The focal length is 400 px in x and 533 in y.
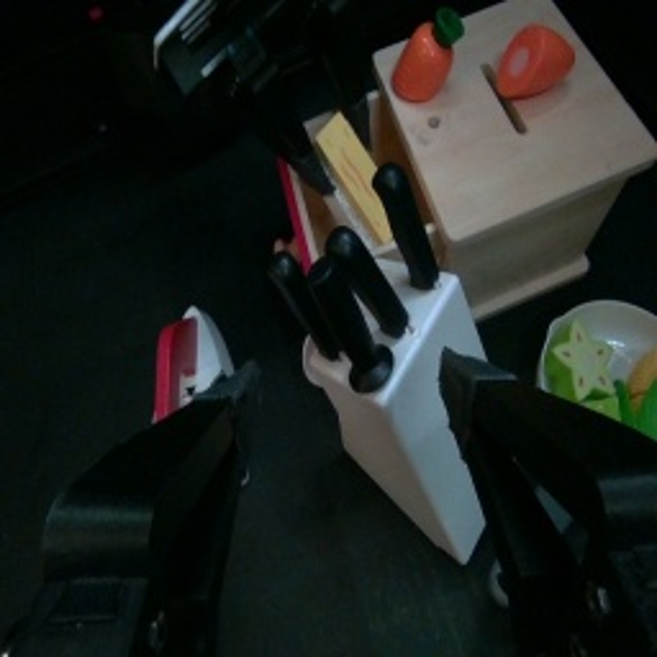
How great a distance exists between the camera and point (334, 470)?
11.33 inches

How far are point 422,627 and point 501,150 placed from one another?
225 mm

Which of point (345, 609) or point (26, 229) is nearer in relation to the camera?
point (345, 609)

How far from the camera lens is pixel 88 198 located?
1.363 ft

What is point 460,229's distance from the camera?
0.751 ft

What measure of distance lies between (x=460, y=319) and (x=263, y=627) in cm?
18.9

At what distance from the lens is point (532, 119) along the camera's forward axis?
9.88 inches

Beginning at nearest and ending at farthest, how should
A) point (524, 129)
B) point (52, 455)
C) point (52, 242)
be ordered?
point (524, 129) < point (52, 455) < point (52, 242)

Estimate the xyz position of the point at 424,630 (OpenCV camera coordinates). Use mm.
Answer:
(58, 140, 247)

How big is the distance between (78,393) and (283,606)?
0.700 feet

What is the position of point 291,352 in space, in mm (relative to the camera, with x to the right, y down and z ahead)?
(-32, 16, 326)

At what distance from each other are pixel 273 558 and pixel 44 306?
27.7 centimetres

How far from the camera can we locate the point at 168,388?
25.6 cm

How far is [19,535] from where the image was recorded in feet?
0.950

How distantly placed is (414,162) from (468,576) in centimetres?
19.9

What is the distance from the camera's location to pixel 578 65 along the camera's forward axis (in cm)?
26.2

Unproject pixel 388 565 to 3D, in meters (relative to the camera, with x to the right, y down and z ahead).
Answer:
(0.038, 0.117, 0.262)

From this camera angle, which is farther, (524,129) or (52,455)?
(52,455)

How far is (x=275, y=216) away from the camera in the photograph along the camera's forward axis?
0.382 metres

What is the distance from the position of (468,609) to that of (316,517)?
105 mm

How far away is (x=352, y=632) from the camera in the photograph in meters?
0.250

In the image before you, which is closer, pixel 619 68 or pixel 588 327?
pixel 588 327

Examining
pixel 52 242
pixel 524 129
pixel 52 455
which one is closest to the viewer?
pixel 524 129
